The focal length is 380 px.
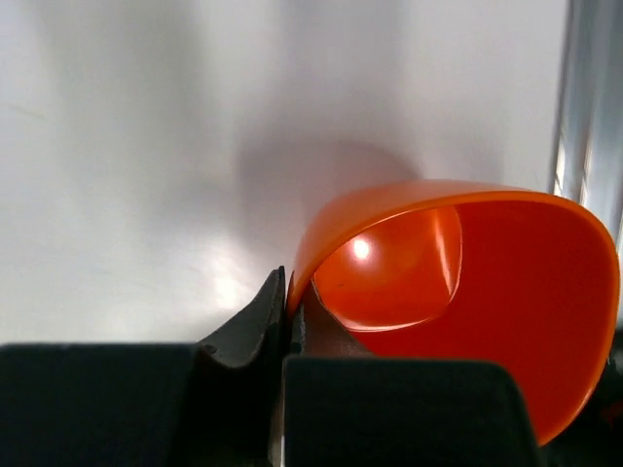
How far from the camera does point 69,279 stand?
20.6cm

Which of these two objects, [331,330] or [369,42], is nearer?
[331,330]

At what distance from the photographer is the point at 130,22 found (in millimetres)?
175

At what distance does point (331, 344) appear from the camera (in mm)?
79

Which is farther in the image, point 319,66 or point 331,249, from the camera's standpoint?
point 319,66

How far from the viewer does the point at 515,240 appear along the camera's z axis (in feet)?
0.52

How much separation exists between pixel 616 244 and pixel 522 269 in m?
0.14

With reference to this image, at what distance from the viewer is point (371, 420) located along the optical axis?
0.097 ft

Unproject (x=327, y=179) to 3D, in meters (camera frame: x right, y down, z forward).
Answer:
(0.009, -0.031, 0.207)

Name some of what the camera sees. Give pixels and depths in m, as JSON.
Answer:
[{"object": "plain orange-red bowl", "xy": [467, 292], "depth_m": 0.189}]

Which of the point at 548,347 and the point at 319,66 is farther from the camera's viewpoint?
the point at 319,66

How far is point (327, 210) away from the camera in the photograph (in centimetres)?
20.2

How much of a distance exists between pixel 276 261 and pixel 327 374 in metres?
0.19

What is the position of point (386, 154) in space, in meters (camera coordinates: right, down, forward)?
(0.042, -0.044, 0.206)

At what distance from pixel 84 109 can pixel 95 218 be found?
0.06 metres

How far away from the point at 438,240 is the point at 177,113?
0.14 meters

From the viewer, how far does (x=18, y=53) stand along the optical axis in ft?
0.57

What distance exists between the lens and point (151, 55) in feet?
0.59
